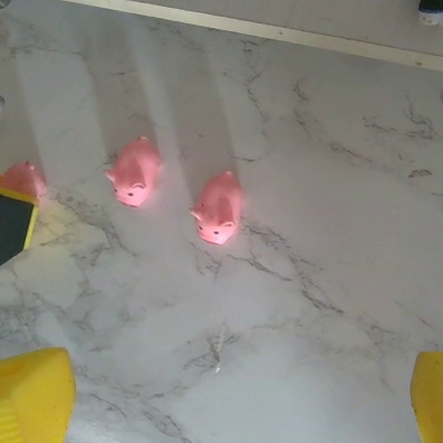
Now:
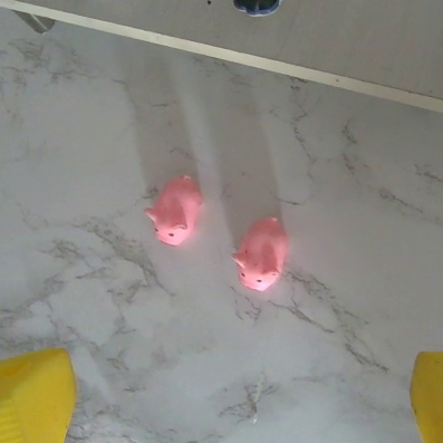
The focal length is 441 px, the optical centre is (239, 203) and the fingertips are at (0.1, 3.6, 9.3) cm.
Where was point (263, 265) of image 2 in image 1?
[219, 217]
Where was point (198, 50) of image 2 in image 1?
[147, 12]
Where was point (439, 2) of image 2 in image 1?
out of view
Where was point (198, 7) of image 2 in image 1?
out of view
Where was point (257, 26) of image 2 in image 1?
out of view
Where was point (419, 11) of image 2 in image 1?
out of view
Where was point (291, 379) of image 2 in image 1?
[252, 328]
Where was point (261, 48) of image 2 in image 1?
[207, 5]
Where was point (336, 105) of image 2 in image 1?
[286, 65]
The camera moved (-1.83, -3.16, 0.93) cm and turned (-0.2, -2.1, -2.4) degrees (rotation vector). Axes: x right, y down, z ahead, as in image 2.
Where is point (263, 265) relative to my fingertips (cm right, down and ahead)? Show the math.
Match in image 1: (219, 217)
Lens distortion: small
With the camera's turn undone = (219, 217) rotated by (0.2, 2.1, 2.4) degrees = (235, 215)
Shift in y = 215 - 265 = -50 px
Pixels from centre = 215 - 203 = 12 px
Depth = (focal length * move down - pixels from centre * move ahead) / shift = (441 * (-3.16) - 12 * 0.93) / (-50) = (-1393.56 - 11.16) / (-50) = -1404.72 / (-50) = 28.1 cm
Right of the camera = (x - centre x) * depth / focal length = (263 - 239) * 28.1 / 441 = 1.5 cm
Down from the camera = (y - centre y) * depth / focal length = (265 - 203) * 28.1 / 441 = 4.0 cm
Offset = (right, down, depth) - fingertips = (1.5, 4.0, 28.1) - (0.1, 3.6, 9.3) = (1.4, 0.4, 18.8) cm
Between the fingers? no
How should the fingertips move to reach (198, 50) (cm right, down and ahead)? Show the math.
Match in image 1: (147, 12)
Lens distortion: small
With the camera's turn undone = (147, 12) rotated by (0.2, 2.1, 2.4) degrees = (172, 8)
Shift in y = 8 - 50 = -42 px
Pixels from centre = 8 - 203 = -195 px
Depth = (focal length * move down - pixels from centre * move ahead) / shift = (441 * (-3.16) - (-195) * 0.93) / (-42) = (-1393.56 - (-181.35)) / (-42) = -1212.21 / (-42) = 28.9 cm
Right of the camera = (x - centre x) * depth / focal length = (198 - 239) * 28.9 / 441 = -2.7 cm
Down from the camera = (y - centre y) * depth / focal length = (50 - 203) * 28.9 / 441 = -10.0 cm
Offset = (right, down, depth) - fingertips = (-2.7, -10.0, 28.9) - (0.1, 3.6, 9.3) = (-2.8, -13.6, 19.6) cm
Between the fingers? no
